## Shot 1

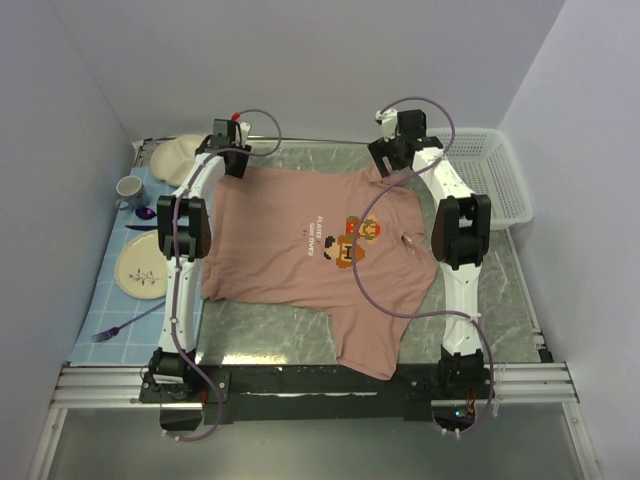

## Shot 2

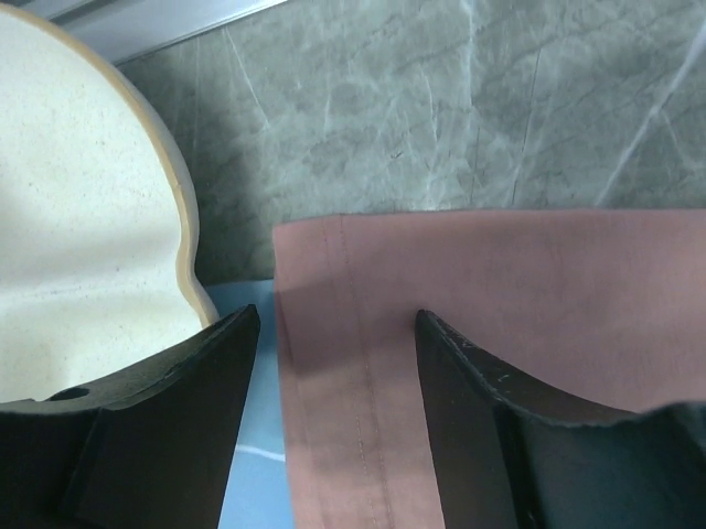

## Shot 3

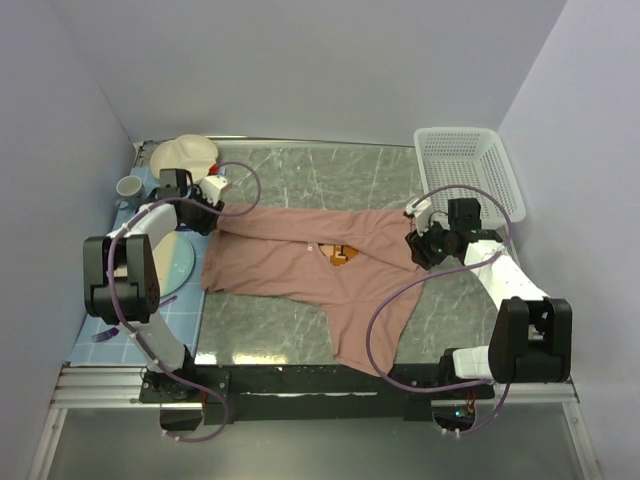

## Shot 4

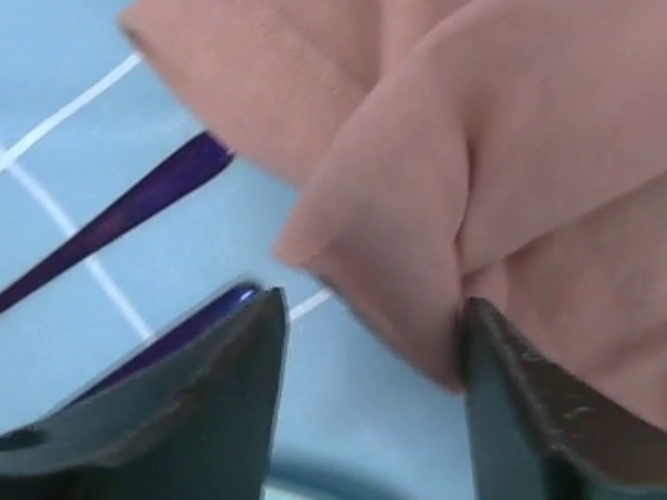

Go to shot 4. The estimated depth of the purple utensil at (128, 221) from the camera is 21.1 cm.
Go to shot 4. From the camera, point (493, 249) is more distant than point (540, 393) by 6.1 cm.
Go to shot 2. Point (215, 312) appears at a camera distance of 14.2 cm.
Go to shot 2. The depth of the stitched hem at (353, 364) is 16.3 cm.
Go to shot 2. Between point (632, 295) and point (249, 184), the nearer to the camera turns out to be point (632, 295).
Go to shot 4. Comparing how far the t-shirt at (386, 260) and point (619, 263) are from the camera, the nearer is the t-shirt at (386, 260).
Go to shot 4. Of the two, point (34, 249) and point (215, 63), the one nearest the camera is point (215, 63).
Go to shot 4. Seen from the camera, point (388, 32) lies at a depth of 16.8 cm.
